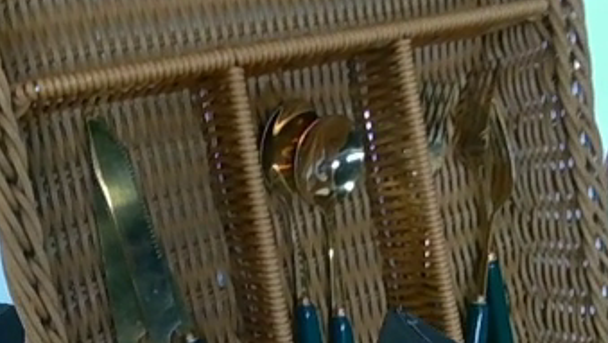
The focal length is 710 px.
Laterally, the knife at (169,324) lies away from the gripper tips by 2.0 centimeters to the left.
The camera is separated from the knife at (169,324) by 33.0 centimeters.
